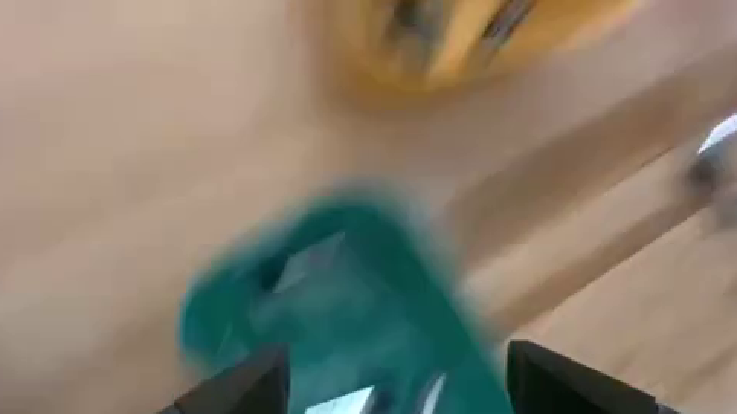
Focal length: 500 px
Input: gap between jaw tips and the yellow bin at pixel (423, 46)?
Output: ~215 mm
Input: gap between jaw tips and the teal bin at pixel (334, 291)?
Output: ~148 mm
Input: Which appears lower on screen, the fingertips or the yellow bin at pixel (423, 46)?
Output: the fingertips
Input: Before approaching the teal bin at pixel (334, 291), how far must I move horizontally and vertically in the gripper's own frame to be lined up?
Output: left: 24 mm; down: 37 mm
